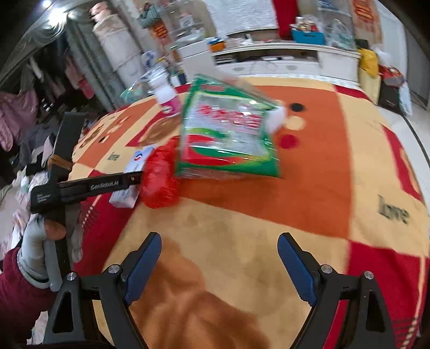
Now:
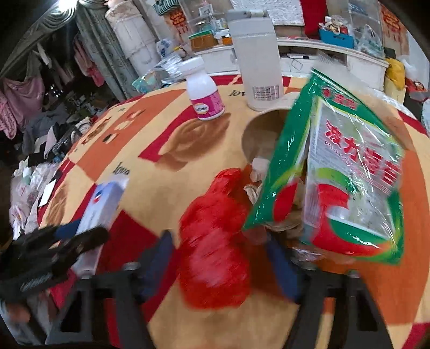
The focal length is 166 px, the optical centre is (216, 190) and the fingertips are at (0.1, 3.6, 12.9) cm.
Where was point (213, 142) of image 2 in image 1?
[172, 129]
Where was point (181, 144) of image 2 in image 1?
[153, 134]
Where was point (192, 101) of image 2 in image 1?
[161, 105]
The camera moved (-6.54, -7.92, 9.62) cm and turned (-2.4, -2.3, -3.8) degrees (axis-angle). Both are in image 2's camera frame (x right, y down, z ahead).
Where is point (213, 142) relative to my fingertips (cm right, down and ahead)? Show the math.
Match in image 1: (172, 129)
Lens distortion: too large to triangulate
Depth ≈ 22.0 cm
Right of the camera ≈ -0.4 cm
Down from the camera ≈ -6.6 cm
From the fingertips = (right, down, depth) - fingertips = (-0.4, -6.6, 22.0) - (0.1, 3.6, 12.9) = (-0.5, -10.2, 9.1) cm
If I closed now, would that point be between the fingertips? no
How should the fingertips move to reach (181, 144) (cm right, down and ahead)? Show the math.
Match in image 1: (153, 134)
Lens distortion: too large to triangulate
Depth ≈ 23.9 cm
Right of the camera ≈ -5.2 cm
Down from the camera ≈ -6.9 cm
From the fingertips = (right, down, depth) - fingertips = (-5.2, -6.9, 23.9) - (0.1, 3.6, 12.9) = (-5.3, -10.5, 11.0) cm
If I closed now, would that point be between the fingertips? no
